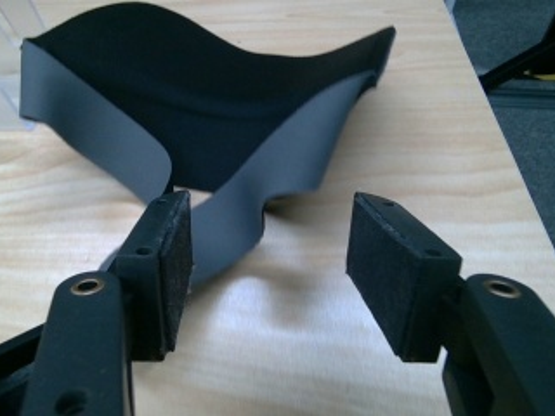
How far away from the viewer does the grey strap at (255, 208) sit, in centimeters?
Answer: 14.5 centimeters
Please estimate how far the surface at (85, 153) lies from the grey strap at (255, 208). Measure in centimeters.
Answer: 9.7 centimeters
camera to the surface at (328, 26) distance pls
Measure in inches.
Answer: 11.7 inches
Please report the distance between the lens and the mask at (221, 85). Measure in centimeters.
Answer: 23.6 centimeters
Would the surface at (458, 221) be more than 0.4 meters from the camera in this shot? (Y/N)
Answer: N
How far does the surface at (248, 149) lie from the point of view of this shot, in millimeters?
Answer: 211 millimeters
